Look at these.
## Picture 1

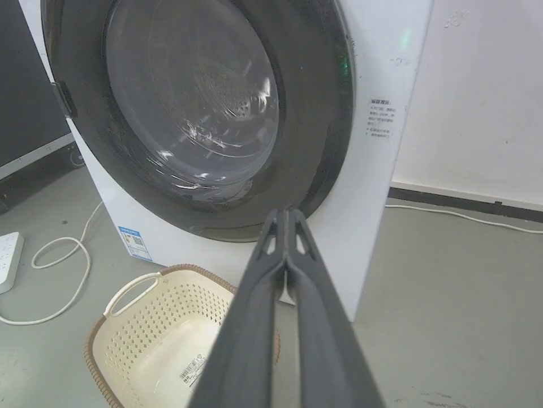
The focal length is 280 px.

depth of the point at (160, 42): 414 millimetres
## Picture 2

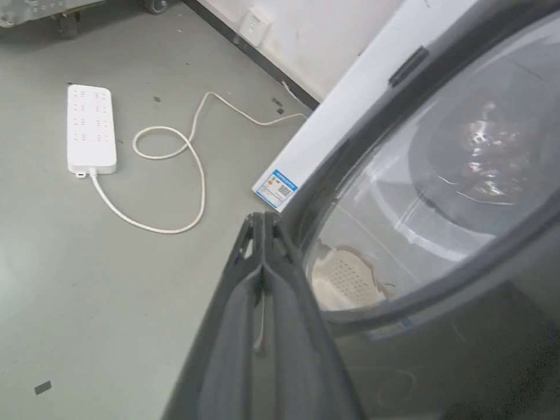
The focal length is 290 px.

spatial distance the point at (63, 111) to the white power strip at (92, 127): 102 millimetres
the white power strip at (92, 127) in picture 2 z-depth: 623 millimetres
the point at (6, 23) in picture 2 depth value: 512 millimetres
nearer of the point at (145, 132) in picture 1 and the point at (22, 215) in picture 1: The point at (145, 132) in picture 1
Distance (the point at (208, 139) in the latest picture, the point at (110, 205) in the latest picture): 332 millimetres
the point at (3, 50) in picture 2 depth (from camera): 637 millimetres
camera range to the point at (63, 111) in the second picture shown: 641 millimetres
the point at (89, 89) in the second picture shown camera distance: 670 millimetres
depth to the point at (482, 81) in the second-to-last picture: 700 millimetres
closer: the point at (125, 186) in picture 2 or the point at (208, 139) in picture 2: The point at (125, 186) in picture 2
